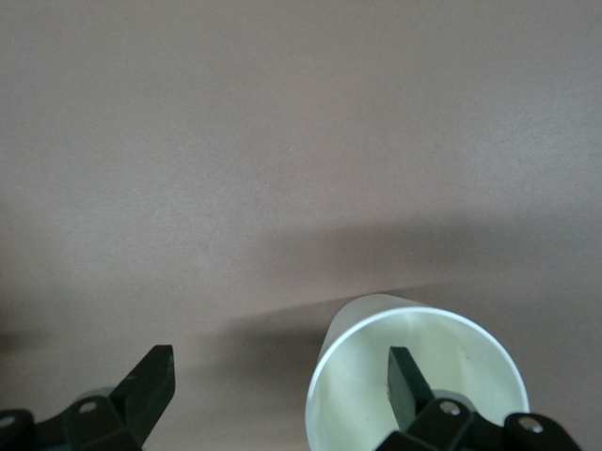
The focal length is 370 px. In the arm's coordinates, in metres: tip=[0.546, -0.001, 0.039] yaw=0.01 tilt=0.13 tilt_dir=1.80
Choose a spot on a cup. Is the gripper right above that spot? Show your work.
Cup: at (461, 361)
Going straight down, the gripper lands at: (288, 340)
Error right in the picture ≈ 0.087 m
Error up in the picture ≈ -0.005 m
Picture right, in the arm's axes = (cos(yaw), sin(yaw)) = (cos(0.01), sin(0.01)) = (1.000, 0.010)
Picture up, in the arm's axes = (-sin(yaw), cos(yaw)) = (-0.010, 1.000)
Move = error right × picture right + error up × picture up = 0.087 × (1.000, 0.010) + (-0.005) × (-0.010, 1.000) = (0.087, -0.004) m
Target = tip + move = (0.546, -0.001) + (0.087, -0.004) = (0.633, -0.005) m
Length of the move = √(0.087² + (-0.004)²) = 0.087 m
Lined up (within 0.02 m)? 0.087 ≥ 0.02, so no
